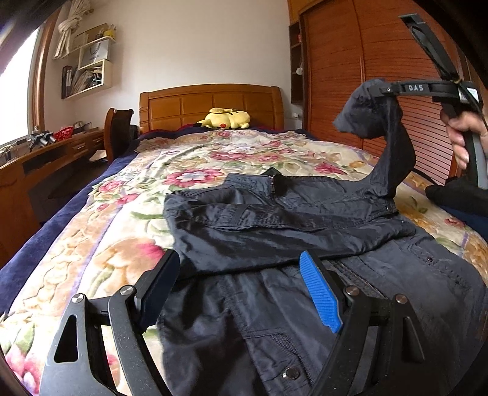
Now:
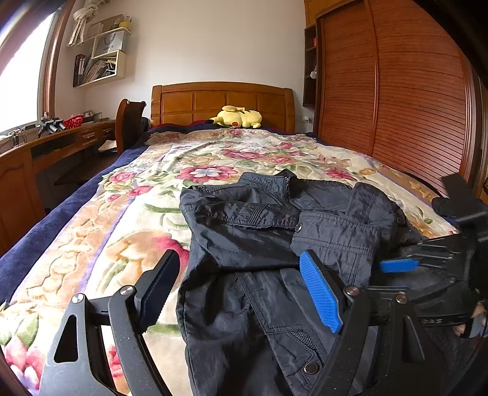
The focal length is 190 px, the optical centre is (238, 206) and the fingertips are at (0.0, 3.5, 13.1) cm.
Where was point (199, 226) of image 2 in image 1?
[179, 231]
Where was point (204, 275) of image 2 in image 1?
[184, 280]
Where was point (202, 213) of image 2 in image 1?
[183, 217]
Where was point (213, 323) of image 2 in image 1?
[192, 327]
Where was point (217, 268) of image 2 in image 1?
[196, 272]
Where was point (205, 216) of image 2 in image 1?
[186, 221]
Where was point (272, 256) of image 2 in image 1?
[254, 257]
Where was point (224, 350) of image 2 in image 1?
[199, 354]
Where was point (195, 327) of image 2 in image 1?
[173, 331]
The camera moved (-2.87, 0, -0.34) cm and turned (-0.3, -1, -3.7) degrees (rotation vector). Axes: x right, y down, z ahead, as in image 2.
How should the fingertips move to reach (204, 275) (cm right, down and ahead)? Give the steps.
In image 1: (184, 280)
Lens distortion: too large to triangulate
Depth: about 22.3 cm
Right of the camera: about -4.2 cm
Down from the camera: about 8.7 cm
Offset = (right, down, depth) - fingertips = (-4.2, 8.7, 22.3) - (0.0, 3.5, 13.1) = (-4.2, 5.2, 9.2) cm
Between the fingers? no
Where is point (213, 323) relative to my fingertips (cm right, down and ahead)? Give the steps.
In image 1: (192, 327)
Lens distortion: too large to triangulate
Depth: about 17.0 cm
Right of the camera: about -2.6 cm
Down from the camera: about 12.3 cm
Offset = (right, down, depth) - fingertips = (-2.6, 12.3, 17.0) - (0.0, 3.5, 13.1) = (-2.6, 8.8, 3.9) cm
Between the fingers? no
